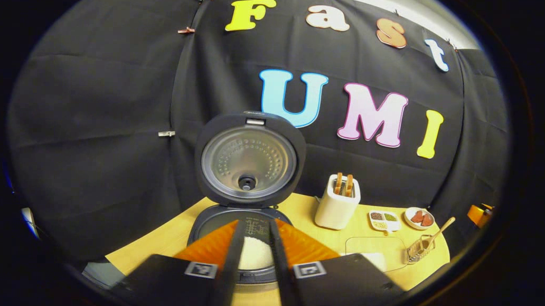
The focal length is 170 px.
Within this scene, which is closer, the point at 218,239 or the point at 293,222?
the point at 218,239

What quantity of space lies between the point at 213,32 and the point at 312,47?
1.879 feet

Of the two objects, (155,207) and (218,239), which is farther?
(155,207)

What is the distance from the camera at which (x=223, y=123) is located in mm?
275

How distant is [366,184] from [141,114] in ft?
3.843

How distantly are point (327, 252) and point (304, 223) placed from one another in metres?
0.542

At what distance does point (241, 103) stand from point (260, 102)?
3.75 inches

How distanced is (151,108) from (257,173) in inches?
27.77

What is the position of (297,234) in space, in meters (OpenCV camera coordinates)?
(0.020, 0.069, 0.111)

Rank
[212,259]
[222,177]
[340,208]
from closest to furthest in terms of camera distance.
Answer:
1. [212,259]
2. [222,177]
3. [340,208]

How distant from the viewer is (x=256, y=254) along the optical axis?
0.347 meters

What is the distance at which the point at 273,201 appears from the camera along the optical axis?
0.396 m

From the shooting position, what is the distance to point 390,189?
0.714m

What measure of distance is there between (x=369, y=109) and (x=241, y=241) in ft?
2.599

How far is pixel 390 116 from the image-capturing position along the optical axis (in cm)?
64.5

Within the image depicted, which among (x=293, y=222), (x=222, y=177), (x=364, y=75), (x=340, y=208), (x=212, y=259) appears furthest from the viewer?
(x=364, y=75)

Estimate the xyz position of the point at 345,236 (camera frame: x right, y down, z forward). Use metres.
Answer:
(0.268, 0.339, 0.497)

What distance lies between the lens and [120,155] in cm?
53.4

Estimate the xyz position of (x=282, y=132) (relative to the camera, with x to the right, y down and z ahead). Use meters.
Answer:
(0.018, -0.040, 0.295)

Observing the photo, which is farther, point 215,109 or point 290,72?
point 215,109

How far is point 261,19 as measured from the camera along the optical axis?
644 millimetres

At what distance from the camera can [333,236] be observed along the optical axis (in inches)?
19.68

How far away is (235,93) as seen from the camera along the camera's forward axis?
780mm
